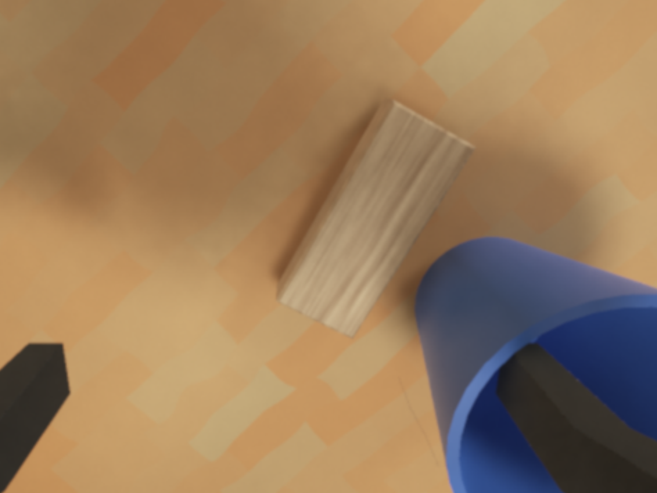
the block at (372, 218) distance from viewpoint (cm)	16.3
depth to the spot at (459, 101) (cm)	16.9
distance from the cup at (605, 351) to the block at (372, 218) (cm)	8.7
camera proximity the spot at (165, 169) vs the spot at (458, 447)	spot at (458, 447)
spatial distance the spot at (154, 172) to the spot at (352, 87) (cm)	7.6
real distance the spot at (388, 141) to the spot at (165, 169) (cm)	7.9
